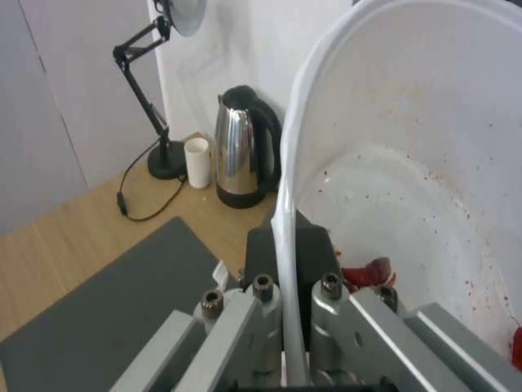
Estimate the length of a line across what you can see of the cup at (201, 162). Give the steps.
Physical size ≈ 6.8 cm
Endpoints: (186, 163), (210, 162)
Apparent size = √((210 - 186)² + (163 - 162)²) = 24 px
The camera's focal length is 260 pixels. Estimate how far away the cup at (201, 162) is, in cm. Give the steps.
Depth = focal length × physical size / apparent size = 260 × 6.8 / 24 = 73.7 cm
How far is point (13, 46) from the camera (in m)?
0.886
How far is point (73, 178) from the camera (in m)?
1.158
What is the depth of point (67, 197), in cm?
117.0
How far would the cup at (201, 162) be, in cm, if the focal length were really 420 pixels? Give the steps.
Depth = focal length × physical size / apparent size = 420 × 6.8 / 24 = 119.0 cm
